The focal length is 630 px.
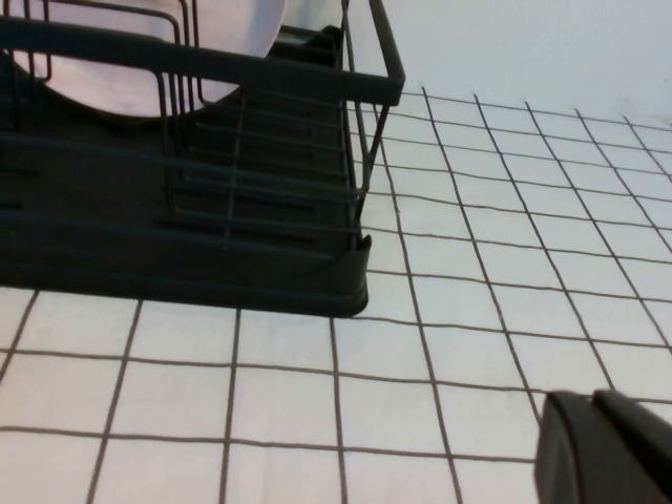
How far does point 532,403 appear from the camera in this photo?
0.327 meters

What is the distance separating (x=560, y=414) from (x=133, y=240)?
10.63 inches

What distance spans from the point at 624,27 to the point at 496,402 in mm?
395

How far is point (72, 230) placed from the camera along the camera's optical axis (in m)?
0.332

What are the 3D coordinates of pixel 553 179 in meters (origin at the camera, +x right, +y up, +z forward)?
(0.178, 0.063, 0.502)

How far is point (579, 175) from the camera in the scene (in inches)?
20.24

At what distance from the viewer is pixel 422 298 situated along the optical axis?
1.213 ft

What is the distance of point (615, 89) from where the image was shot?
594mm

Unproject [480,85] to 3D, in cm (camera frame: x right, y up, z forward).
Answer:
(13.8, 15.7, 57.6)

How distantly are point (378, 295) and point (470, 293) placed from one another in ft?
0.195

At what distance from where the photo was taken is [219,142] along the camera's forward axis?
0.428 m

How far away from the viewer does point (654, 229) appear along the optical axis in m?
0.476

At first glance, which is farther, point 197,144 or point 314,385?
point 197,144

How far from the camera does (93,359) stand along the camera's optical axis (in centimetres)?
29.5

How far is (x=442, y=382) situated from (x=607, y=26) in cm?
39.1

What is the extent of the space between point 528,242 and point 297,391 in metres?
0.214

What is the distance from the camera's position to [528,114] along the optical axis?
0.575 metres

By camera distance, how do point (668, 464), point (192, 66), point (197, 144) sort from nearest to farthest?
point (668, 464), point (192, 66), point (197, 144)

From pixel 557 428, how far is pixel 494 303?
282 mm

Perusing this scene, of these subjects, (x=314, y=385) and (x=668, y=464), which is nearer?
(x=668, y=464)

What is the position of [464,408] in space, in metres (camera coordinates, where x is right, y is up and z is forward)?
(0.068, -0.075, 0.316)

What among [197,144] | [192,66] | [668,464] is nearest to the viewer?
[668,464]
